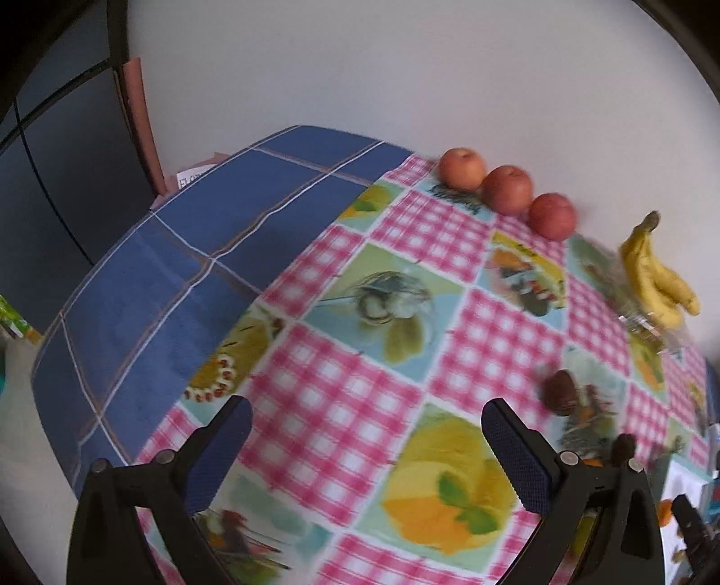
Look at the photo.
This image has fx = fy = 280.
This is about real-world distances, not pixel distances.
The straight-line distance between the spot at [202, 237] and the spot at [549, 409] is 408 millimetres.
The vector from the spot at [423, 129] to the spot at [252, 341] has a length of 427 millimetres.
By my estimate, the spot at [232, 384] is 198 millimetres from the camera.
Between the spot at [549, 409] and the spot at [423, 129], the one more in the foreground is the spot at [549, 409].
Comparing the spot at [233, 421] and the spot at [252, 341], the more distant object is the spot at [252, 341].
